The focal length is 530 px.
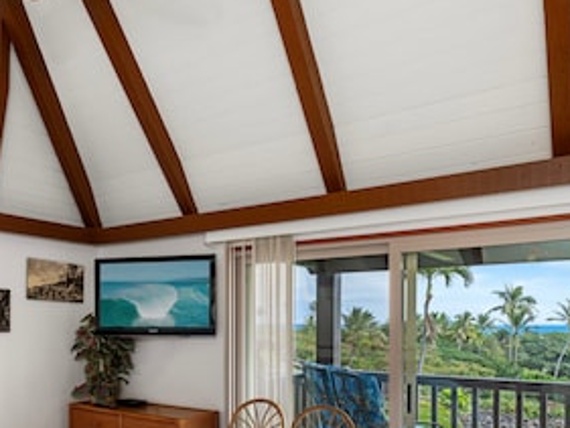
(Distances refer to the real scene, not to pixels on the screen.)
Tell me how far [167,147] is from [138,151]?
347 millimetres

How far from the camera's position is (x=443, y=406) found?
357 centimetres

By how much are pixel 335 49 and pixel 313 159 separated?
0.73 m

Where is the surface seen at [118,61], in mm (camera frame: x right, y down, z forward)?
(-1111, -976, 3518)

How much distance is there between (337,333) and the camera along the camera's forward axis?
3820 mm

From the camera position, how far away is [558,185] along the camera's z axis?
3138 mm

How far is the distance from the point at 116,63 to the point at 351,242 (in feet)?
6.41

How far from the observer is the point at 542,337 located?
11.0ft

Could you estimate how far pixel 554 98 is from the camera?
302cm

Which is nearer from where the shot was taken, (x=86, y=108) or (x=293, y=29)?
(x=293, y=29)

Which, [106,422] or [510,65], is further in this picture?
[106,422]

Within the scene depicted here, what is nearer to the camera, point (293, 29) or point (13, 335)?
point (293, 29)

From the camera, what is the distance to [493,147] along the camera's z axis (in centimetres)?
331

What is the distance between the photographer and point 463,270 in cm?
351

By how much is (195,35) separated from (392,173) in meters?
1.46

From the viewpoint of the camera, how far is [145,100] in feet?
12.1

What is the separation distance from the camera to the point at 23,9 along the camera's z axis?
3.49 m

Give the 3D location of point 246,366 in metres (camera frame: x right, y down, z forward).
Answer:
(-0.30, 1.15, 3.90)

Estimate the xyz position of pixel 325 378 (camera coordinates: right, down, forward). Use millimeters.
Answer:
(261, 1169, 3758)

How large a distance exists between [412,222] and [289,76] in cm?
115

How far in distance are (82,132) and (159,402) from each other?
7.57 feet
